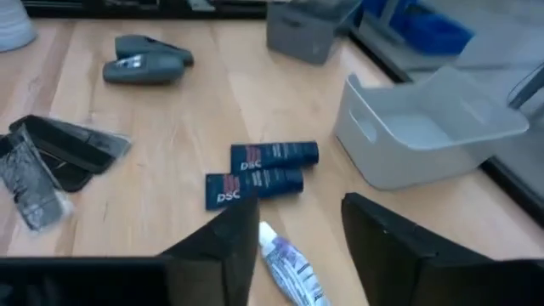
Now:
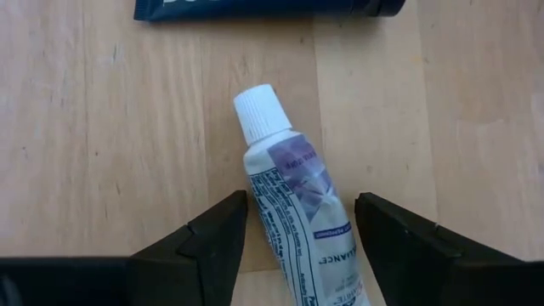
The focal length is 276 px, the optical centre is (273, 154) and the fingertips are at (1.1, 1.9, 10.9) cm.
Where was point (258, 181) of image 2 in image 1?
[270, 256]
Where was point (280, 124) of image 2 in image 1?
[274, 234]
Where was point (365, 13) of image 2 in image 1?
[293, 194]
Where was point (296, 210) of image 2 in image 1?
[287, 265]
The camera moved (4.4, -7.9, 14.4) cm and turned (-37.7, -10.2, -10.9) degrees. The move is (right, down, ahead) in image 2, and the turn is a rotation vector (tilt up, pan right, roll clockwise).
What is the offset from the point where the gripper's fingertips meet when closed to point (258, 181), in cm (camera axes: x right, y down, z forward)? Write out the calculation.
Same point in image 1: (270, 256)
Lens distortion: small
With the camera's turn undone = (270, 256) rotated by (37.7, 10.2, 10.9) degrees = (319, 71)
Parallax in y = 71 - 181 = -110 px
Pixels from centre = 71 - 154 = -83 px
Depth = (focal length × move down - pixels from centre × move ahead) / parallax = (276 × (-7.9) - (-83) × 14.4) / (-110) = (-2180.4 - (-1195.2)) / (-110) = -985.2 / (-110) = 9.0 cm
Right of the camera = (x - centre x) × depth / focal length = (258 - 273) × 9.0 / 276 = -0.5 cm
Down from the camera = (y - centre y) × depth / focal length = (181 - 154) × 9.0 / 276 = 0.9 cm
From the fingertips = (right, down, depth) - fingertips = (-0.5, 0.9, 9.0) - (1.1, 1.9, 10.9) = (-1.6, -1.0, -1.9) cm
Between the fingers? maybe
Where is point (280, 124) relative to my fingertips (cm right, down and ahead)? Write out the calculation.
Same point in image 1: (274, 234)
Lens distortion: small
With the camera's turn undone = (274, 234) rotated by (37.7, 10.2, 10.9) degrees = (329, 49)
Parallax in y = 49 - 124 = -75 px
Pixels from centre = 49 - 154 = -105 px
Depth = (focal length × move down - pixels from centre × move ahead) / parallax = (276 × (-7.9) - (-105) × 14.4) / (-75) = (-2180.4 - (-1512)) / (-75) = -668.4 / (-75) = 8.9 cm
Right of the camera = (x - centre x) × depth / focal length = (280 - 273) × 8.9 / 276 = 0.2 cm
Down from the camera = (y - centre y) × depth / focal length = (124 - 154) × 8.9 / 276 = -1.0 cm
From the fingertips = (right, down, depth) - fingertips = (0.2, -1.0, 8.9) - (1.1, 1.9, 10.9) = (-0.9, -2.9, -2.0) cm
Between the fingers? no
